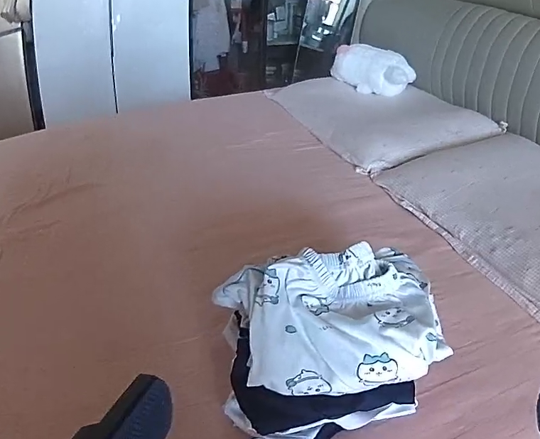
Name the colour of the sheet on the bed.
Pinkish orange

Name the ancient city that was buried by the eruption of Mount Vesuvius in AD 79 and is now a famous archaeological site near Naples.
The city was Pompeii.

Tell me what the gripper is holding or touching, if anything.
Nothing

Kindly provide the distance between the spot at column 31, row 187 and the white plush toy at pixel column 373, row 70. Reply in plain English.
Somewhere around 1.098 m.

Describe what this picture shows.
A stack of folded clothes, with a cartoon-print garment on top, sits on a bed with pillows, a white plush toy and a padded headboard.

